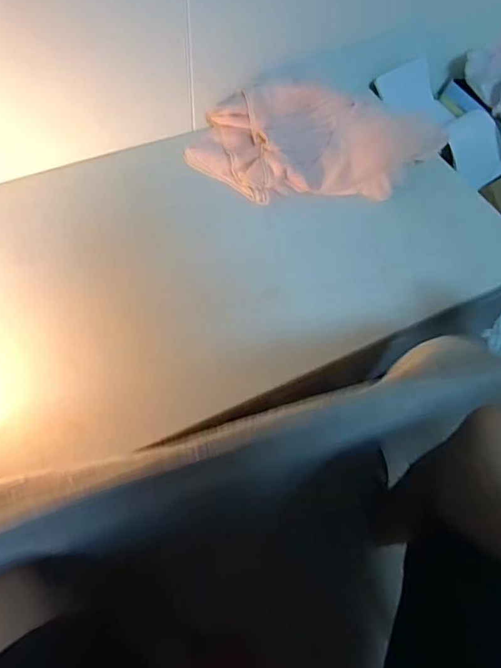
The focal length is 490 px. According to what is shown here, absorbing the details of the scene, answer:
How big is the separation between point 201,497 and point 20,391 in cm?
27.8

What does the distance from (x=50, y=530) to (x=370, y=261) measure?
0.532 meters

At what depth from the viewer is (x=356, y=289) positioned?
70.4 centimetres

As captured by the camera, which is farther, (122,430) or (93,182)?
(93,182)

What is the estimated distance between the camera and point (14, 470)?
0.568m

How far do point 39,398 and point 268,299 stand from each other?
13.01 inches

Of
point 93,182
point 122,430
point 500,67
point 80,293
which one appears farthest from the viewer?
point 500,67

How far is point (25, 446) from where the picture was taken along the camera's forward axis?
0.587m

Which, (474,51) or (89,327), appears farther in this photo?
(474,51)

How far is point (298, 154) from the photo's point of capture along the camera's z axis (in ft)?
2.442

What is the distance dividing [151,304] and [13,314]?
187mm

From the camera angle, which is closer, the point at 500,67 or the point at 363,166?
the point at 363,166

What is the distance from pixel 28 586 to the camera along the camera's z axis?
23.21 inches

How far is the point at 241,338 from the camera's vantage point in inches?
28.39

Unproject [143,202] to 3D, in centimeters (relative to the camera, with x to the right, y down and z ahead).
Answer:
(-17.9, -22.1, 77.4)

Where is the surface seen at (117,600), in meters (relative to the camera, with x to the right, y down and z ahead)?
(-0.161, 0.303, 0.658)

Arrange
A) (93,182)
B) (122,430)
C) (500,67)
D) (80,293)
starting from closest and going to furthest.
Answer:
(122,430) → (80,293) → (93,182) → (500,67)

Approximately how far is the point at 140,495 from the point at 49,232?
40.1 centimetres

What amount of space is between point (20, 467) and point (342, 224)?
0.521 m

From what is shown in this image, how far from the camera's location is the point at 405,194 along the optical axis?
0.765 metres

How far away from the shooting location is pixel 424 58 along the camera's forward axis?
0.911m

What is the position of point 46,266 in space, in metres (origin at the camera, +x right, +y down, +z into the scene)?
(-0.305, -0.106, 0.713)

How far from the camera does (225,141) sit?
784 millimetres
